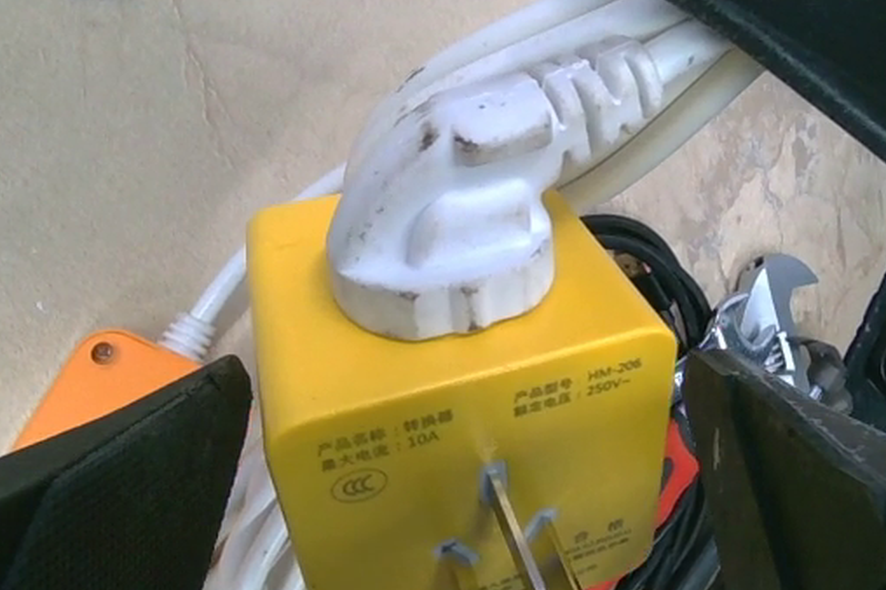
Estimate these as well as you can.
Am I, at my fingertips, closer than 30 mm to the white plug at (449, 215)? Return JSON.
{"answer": false}
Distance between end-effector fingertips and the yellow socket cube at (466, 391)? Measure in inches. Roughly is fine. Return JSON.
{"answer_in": 2}
